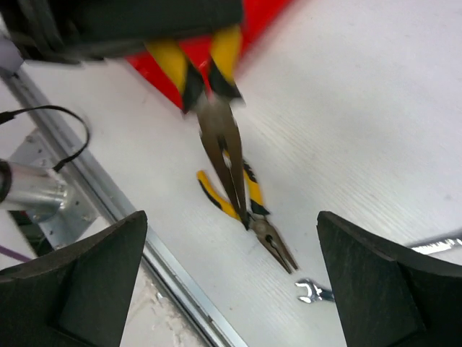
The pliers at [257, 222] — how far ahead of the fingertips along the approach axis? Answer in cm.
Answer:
9.8 cm
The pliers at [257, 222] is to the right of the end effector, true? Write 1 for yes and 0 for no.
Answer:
1
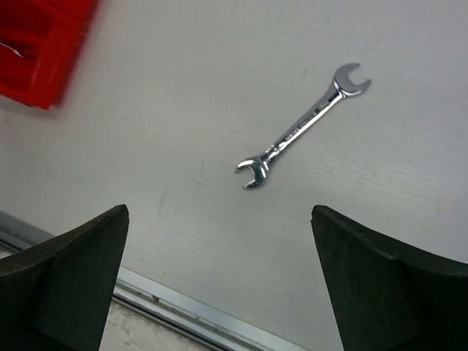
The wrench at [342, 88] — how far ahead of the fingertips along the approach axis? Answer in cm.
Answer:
18.6 cm
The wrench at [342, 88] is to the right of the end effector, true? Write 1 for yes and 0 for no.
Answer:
1
